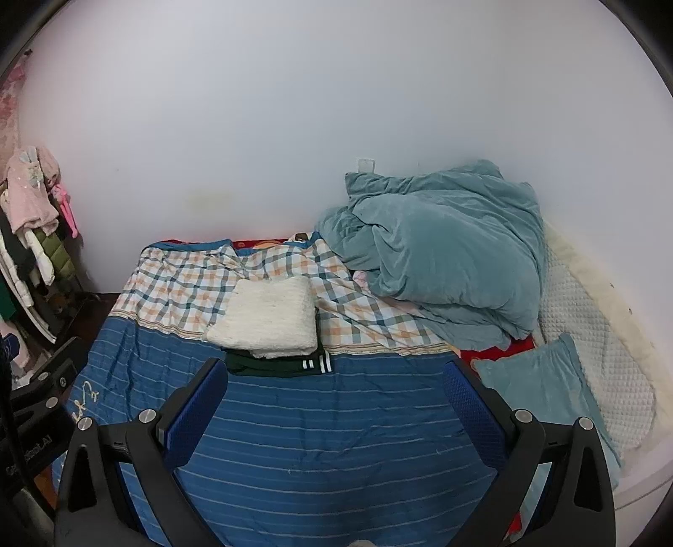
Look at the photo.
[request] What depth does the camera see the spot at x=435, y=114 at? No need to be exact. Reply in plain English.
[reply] The z-distance from the camera to the spot at x=435, y=114 is 93 centimeters.
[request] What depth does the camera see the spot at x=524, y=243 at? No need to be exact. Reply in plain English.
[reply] The z-distance from the camera to the spot at x=524, y=243 is 78 centimeters.
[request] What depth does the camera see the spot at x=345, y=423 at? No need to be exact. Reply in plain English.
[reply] The z-distance from the camera to the spot at x=345, y=423 is 64 centimeters.
